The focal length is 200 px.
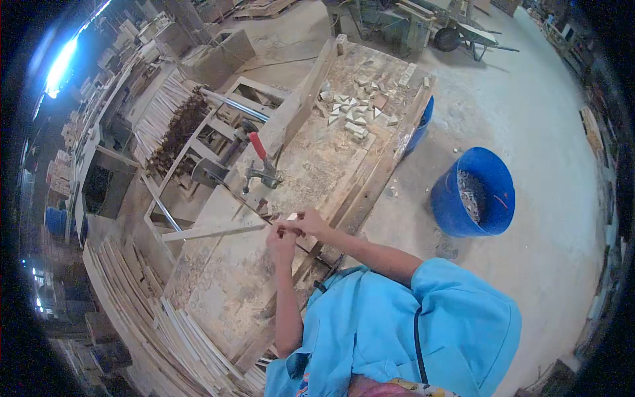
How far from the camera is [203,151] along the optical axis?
105.7cm

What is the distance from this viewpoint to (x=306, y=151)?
0.76 meters

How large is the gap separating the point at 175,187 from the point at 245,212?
1.55m

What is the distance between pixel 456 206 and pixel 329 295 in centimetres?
135.0

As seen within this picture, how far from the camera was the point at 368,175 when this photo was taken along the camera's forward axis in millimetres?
692

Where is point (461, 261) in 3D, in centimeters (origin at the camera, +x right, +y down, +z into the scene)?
(120.2, 61.3, 137.2)

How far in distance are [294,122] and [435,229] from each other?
1.41 m

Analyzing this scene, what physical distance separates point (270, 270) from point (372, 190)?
45.1 cm

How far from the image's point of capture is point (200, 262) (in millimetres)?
723

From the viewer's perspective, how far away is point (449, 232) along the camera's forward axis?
141.1 centimetres

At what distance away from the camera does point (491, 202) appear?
127.8 cm

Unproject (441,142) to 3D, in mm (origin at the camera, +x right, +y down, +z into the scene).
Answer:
(1188, -482, 1740)

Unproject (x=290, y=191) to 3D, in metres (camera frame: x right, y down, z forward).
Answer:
(-0.114, 0.003, 0.733)

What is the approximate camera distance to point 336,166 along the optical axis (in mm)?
730

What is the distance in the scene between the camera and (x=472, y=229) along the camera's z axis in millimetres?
1365

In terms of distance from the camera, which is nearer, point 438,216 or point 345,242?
point 345,242

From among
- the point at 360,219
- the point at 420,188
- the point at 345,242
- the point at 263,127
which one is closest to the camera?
the point at 345,242

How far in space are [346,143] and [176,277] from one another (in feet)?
3.29

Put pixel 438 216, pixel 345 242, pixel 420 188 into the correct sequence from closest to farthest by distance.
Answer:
pixel 345 242
pixel 438 216
pixel 420 188

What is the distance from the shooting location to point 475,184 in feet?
4.49

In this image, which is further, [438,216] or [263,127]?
[438,216]

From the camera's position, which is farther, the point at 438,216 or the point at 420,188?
the point at 420,188

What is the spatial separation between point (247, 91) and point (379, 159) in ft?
3.79
